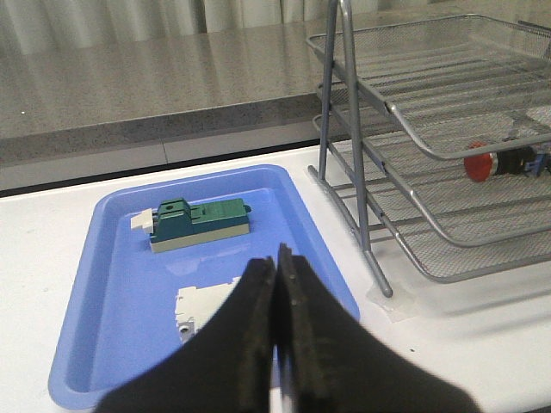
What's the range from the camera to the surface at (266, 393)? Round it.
8 cm

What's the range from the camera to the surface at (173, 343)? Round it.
39 cm

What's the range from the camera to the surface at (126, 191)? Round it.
59 cm

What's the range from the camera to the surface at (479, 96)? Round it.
48 cm

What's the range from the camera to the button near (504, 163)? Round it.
39 cm

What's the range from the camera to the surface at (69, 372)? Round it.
35 cm

